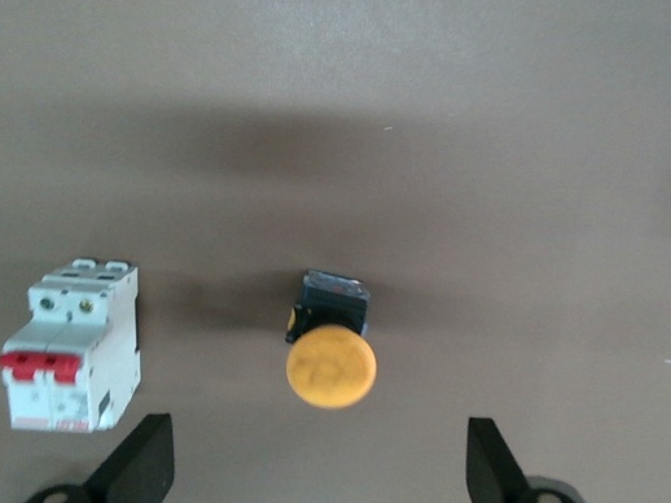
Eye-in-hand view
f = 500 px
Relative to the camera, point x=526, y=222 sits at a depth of twenty-eight centimetres.
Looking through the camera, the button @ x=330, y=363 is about twenty-two centimetres away.
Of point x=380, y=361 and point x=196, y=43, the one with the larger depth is point x=380, y=361.
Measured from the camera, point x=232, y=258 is twenty-eight centimetres away.
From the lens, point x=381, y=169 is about twenty-seven centimetres away.
